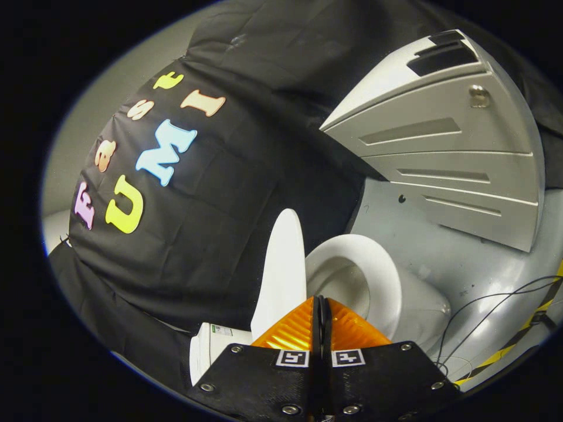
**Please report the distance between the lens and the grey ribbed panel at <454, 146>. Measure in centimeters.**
about 16.1 cm

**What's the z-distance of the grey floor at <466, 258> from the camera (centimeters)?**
about 34.7 cm

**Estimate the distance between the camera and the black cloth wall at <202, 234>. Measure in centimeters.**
about 96.1 cm

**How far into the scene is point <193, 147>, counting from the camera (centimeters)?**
about 95.8 cm

